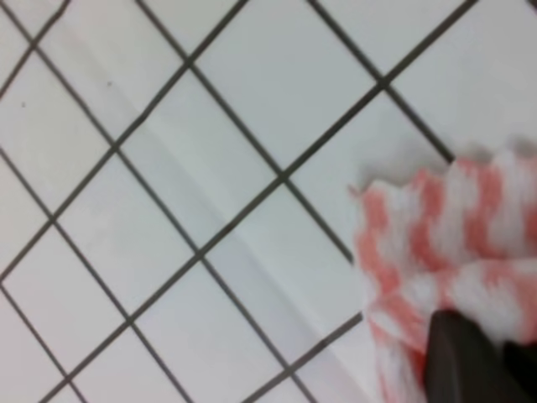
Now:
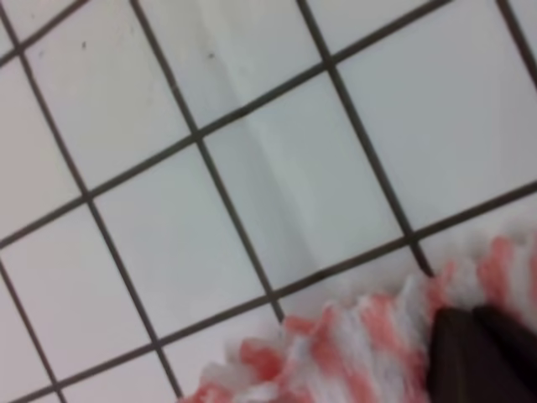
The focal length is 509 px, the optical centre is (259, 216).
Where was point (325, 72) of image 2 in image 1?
[189, 69]
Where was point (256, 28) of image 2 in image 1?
[133, 54]
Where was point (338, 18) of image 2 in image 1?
[185, 28]
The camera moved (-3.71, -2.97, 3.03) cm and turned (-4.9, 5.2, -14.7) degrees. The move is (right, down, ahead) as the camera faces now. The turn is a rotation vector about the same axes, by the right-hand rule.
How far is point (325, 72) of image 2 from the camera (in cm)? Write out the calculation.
In image 1: (189, 69)
Lens distortion: small
With the camera's turn undone = (189, 69) rotated by (4.9, -5.2, 14.7) degrees = (186, -1)
Disparity in x = 186 - 325 = -139 px
Pixels from centre = 186 - 259 = -73 px
Depth = (focal length * move right - pixels from centre * move ahead) / disparity = (509 * (-3.71) - (-73) * 3.03) / (-139) = (-1888.39 - (-221.19)) / (-139) = -1667.2 / (-139) = 12.0 cm
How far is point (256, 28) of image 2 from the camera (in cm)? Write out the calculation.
In image 1: (133, 54)
Lens distortion: small
With the camera's turn undone = (133, 54) rotated by (4.9, -5.2, 14.7) degrees = (132, -34)
Disparity in x = 132 - 256 = -124 px
Pixels from centre = 132 - 259 = -127 px
Depth = (focal length * move right - pixels from centre * move ahead) / disparity = (509 * (-3.71) - (-127) * 3.03) / (-124) = (-1888.39 - (-384.81)) / (-124) = -1503.58 / (-124) = 12.1 cm
